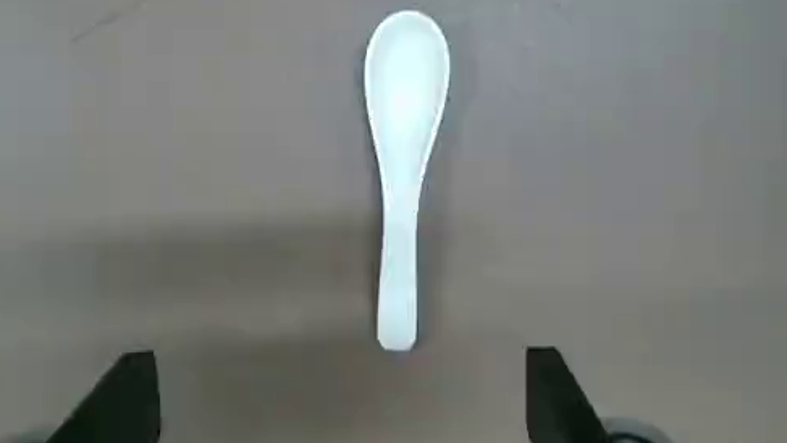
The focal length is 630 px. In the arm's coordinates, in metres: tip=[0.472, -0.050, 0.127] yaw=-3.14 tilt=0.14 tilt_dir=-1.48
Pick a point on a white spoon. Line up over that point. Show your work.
White spoon: at (406, 55)
Going straight down, the gripper lands at: (367, 263)
Error right in the picture ≈ 0.018 m
Error up in the picture ≈ 0.090 m
Picture right, in the arm's axes = (cos(yaw), sin(yaw)) = (cos(-3.14), sin(-3.14)) = (-1.000, -0.002)
Picture up, in the arm's axes = (-sin(yaw), cos(yaw)) = (0.002, -1.000)
Move = error right × picture right + error up × picture up = 0.018 × (-1.000, -0.002) + 0.090 × (0.002, -1.000) = (-0.018, -0.090) m
Goal = tip + move = (0.472, -0.050) + (-0.018, -0.090) = (0.454, -0.140) m
Distance to move = √((-0.018)² + (-0.090)²) = 0.092 m
Lined up before moving (within 0.02 m)? 0.092 ≥ 0.02, so no
